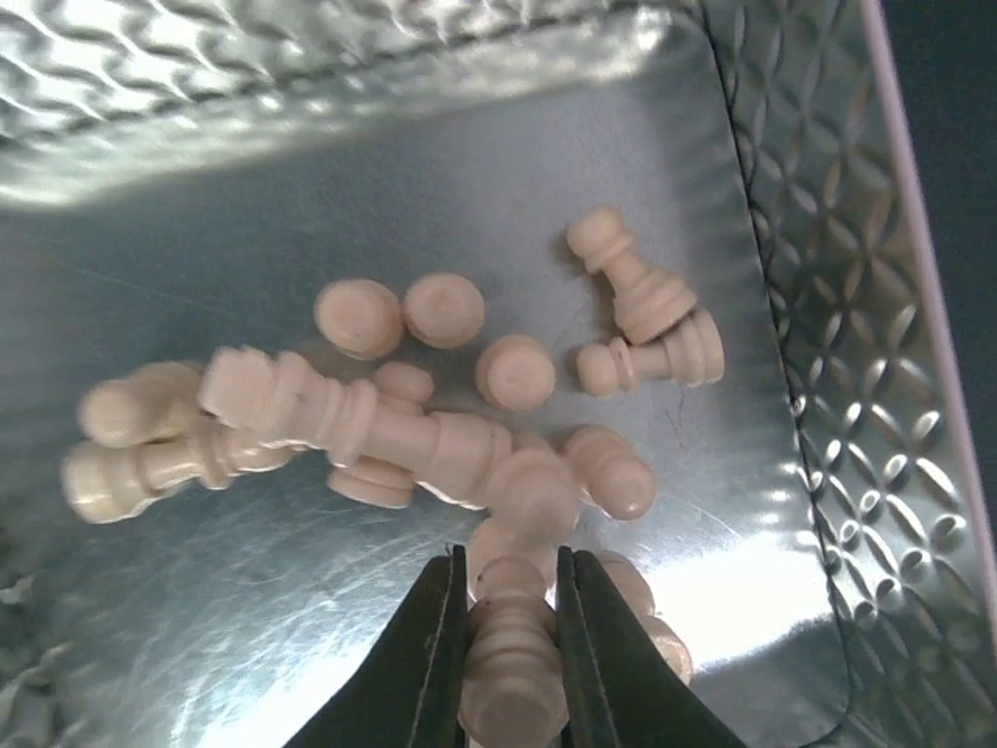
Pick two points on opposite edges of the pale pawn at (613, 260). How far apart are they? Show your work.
True size ≈ 2.8 cm
Endpoints: (578, 218), (670, 326)
Apparent size = √((670 − 578)² + (326 − 218)²) = 142 px
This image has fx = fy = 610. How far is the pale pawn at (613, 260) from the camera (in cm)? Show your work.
Depth = focal length × true size ÷ apparent size = 610 × 2.8 ÷ 142 = 12.0 cm
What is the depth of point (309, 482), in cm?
13.0
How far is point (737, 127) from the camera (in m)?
0.13
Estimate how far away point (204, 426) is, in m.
0.12
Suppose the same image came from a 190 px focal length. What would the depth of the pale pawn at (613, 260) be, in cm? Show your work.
Depth = focal length × true size ÷ apparent size = 190 × 2.8 ÷ 142 = 3.7 cm
